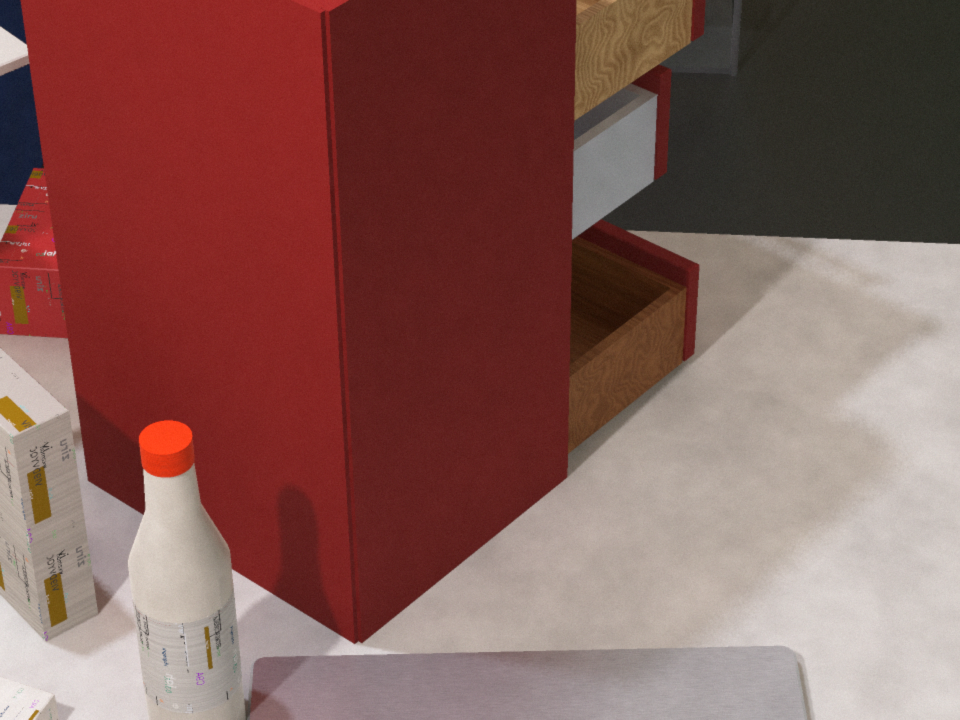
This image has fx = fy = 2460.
the bottle near (x=183, y=590) depth (from camera) (m) = 1.42
the point at (x=498, y=93) distance from viewpoint (m) = 1.45
Euclidean the point at (x=338, y=580)–the bottle near (x=183, y=590) (m) = 0.16
the point at (x=249, y=499) distance from lens (m) = 1.58
the point at (x=487, y=708) z-depth (m) = 1.52
depth of the point at (x=667, y=618) (m) = 1.60
the point at (x=338, y=580) z-depth (m) = 1.56
